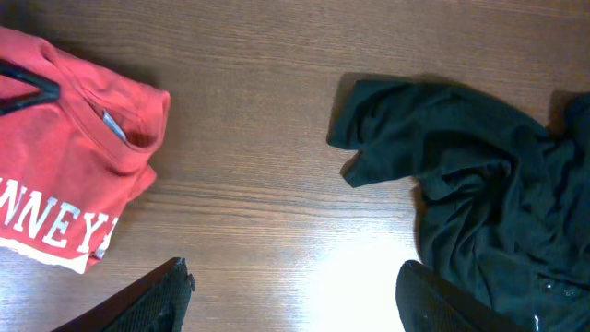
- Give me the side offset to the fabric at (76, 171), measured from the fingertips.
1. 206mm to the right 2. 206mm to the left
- 2
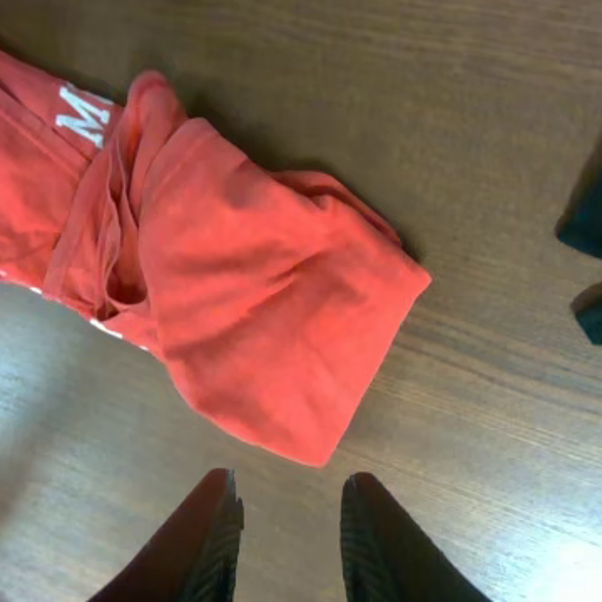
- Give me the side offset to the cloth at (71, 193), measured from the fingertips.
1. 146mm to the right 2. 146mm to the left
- 2
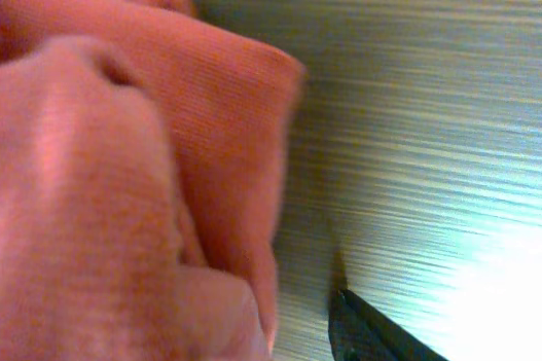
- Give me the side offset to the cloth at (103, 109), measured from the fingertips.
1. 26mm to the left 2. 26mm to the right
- 1
